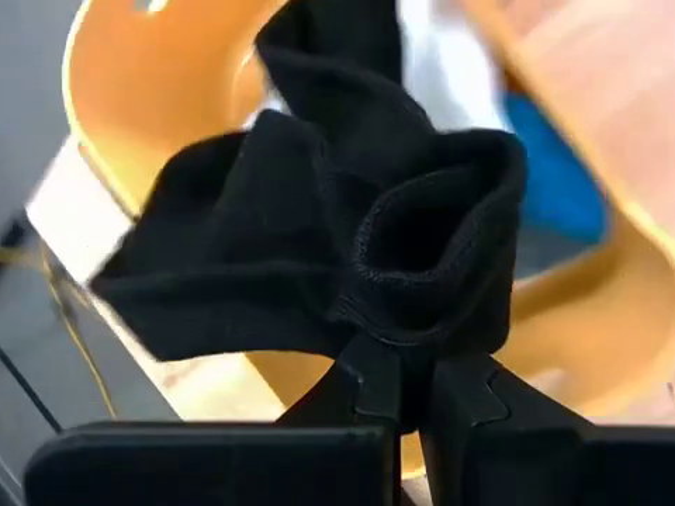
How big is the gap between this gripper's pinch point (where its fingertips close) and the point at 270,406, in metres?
0.215

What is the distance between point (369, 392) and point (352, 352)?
1.4cm

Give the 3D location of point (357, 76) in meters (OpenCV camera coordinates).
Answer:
(0.006, -0.050, 0.129)

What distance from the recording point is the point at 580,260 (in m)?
0.177

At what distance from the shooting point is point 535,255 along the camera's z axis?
0.187 metres

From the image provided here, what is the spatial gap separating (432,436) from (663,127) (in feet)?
0.512

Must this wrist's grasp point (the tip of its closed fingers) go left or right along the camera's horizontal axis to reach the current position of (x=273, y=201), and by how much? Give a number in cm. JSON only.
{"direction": "left", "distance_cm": 3.5}

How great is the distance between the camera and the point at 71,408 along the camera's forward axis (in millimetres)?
2008

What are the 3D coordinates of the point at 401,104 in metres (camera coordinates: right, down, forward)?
(0.018, -0.041, 0.126)

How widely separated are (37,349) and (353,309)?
230.8 cm

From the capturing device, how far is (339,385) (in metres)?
0.067

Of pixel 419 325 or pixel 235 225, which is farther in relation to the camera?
pixel 235 225

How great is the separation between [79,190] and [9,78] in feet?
5.249

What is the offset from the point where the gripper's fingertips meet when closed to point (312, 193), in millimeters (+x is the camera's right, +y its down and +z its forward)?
(-23, -37, 22)

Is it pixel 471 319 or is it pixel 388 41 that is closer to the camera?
pixel 471 319

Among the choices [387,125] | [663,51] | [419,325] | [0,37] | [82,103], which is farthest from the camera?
[0,37]

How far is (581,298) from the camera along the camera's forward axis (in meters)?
0.172

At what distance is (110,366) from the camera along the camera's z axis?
5.791 feet

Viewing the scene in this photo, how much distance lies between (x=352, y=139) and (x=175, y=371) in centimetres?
26.3

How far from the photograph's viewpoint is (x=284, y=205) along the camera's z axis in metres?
0.135

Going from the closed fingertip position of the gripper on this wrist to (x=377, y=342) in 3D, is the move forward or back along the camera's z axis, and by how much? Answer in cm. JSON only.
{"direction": "back", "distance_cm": 2.5}

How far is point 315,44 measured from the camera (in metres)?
0.143

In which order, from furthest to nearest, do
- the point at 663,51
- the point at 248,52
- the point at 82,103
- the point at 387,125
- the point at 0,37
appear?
the point at 0,37
the point at 248,52
the point at 82,103
the point at 663,51
the point at 387,125

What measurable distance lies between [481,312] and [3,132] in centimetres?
198.5

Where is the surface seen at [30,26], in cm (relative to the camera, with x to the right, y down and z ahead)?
(-92.5, -68.6, 141.6)

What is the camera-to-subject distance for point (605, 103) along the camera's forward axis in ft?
0.554
